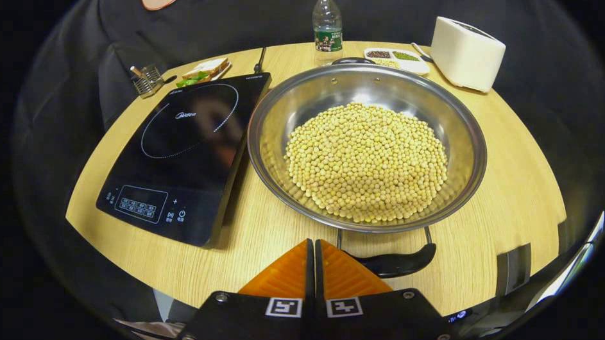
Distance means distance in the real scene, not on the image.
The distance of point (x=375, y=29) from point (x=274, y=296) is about 81.0cm.
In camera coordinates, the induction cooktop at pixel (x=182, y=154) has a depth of 22.3cm.
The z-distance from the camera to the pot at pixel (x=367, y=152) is 23.1cm.
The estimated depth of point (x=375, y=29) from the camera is 52.4cm.
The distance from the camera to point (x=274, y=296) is 8.0cm.
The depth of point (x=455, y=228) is 17.0cm.
